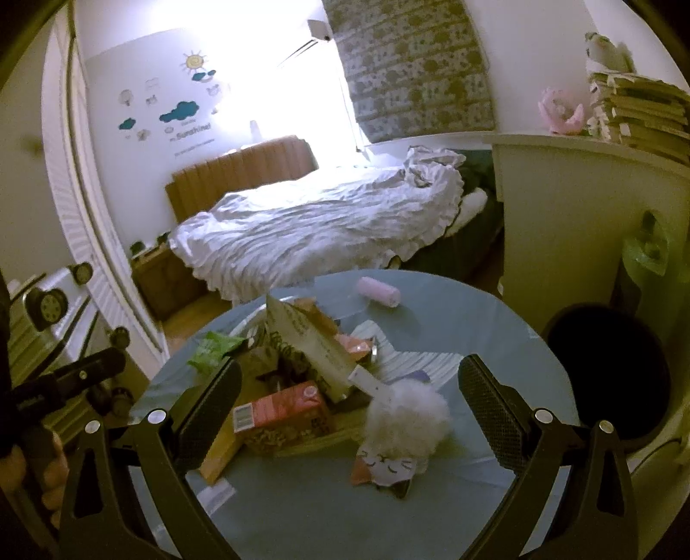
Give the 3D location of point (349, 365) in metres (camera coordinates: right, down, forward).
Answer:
(0.003, 0.074, 0.248)

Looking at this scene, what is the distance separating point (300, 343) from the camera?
246 mm

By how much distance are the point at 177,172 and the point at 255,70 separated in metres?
1.44

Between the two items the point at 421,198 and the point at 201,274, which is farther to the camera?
the point at 201,274

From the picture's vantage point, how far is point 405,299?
0.40 m

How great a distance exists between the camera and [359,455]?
0.652 feet

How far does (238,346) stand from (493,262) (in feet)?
4.73

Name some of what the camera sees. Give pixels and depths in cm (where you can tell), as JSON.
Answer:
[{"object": "tall paper bag", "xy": [306, 340], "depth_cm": 25.0}, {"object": "cat-face wrapper", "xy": [400, 435], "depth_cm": 17.9}, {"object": "red carton", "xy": [280, 409], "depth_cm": 21.3}, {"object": "black bin", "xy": [603, 371]}, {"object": "pink roll", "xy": [379, 293], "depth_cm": 40.1}, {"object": "green-bagged bin", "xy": [642, 254]}]

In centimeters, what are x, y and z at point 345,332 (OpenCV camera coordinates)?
(-0.1, 6.2, 37.0)

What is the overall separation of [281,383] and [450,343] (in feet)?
0.66

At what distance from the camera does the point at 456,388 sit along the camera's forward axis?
24.6 cm

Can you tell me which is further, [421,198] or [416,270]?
[421,198]

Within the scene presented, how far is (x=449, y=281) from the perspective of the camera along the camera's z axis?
1.319 ft

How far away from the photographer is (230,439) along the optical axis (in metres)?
0.23

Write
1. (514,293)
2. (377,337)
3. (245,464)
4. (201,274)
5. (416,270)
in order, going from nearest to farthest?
1. (245,464)
2. (377,337)
3. (514,293)
4. (416,270)
5. (201,274)

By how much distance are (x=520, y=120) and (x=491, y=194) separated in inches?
25.60

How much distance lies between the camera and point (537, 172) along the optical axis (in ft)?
1.57

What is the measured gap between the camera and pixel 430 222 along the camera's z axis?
3.032ft
